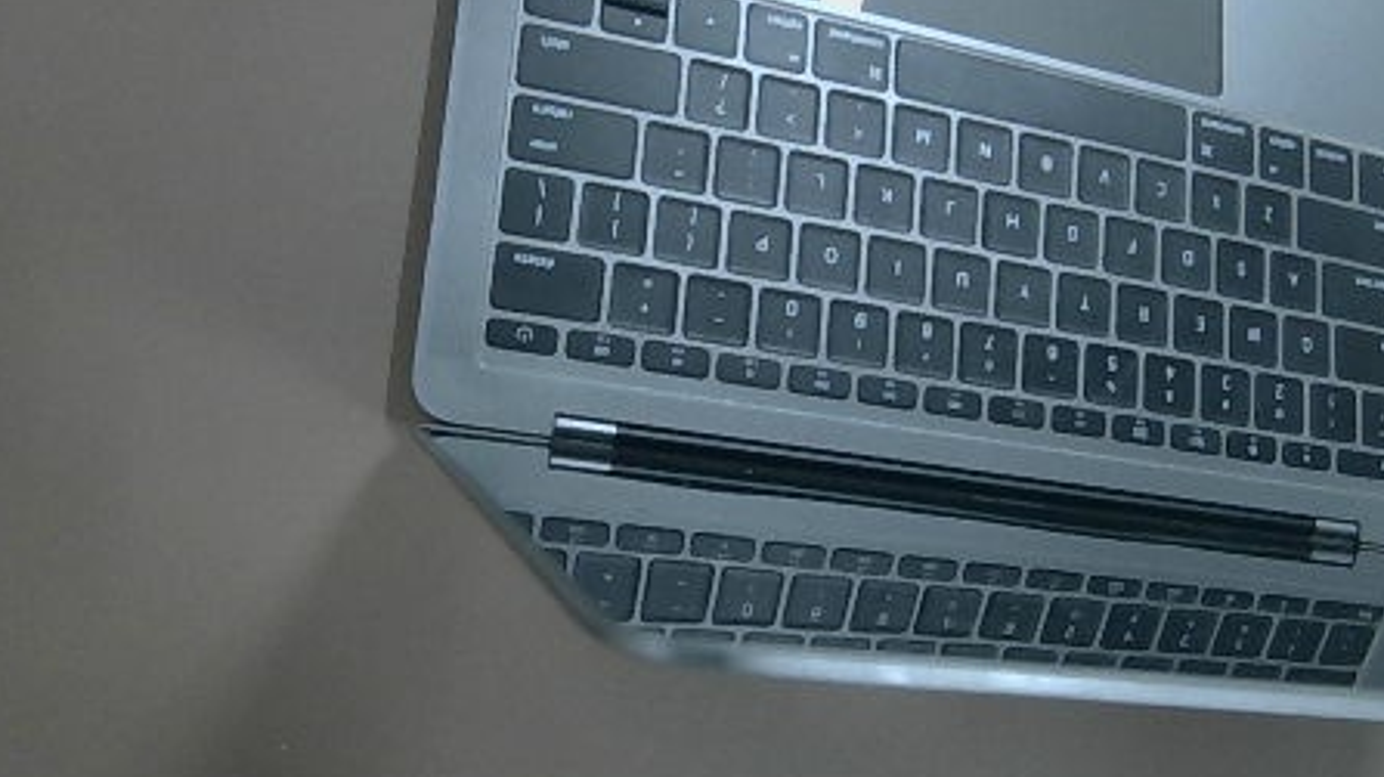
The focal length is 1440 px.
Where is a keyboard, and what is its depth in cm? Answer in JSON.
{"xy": [784, 199], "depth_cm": 36.8}
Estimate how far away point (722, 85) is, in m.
0.366
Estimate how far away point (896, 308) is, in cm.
37.5
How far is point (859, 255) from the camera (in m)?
0.372
